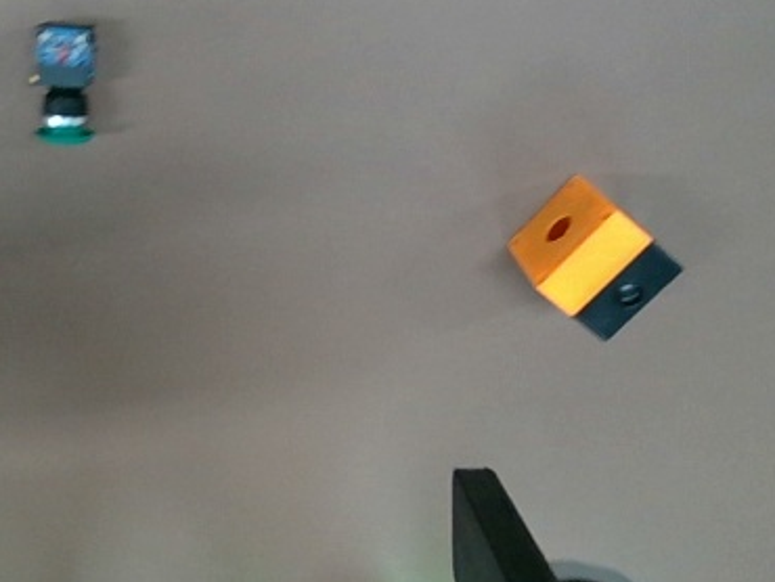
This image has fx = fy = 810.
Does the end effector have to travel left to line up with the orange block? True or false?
false
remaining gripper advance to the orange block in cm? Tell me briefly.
About 36 cm, forward only.
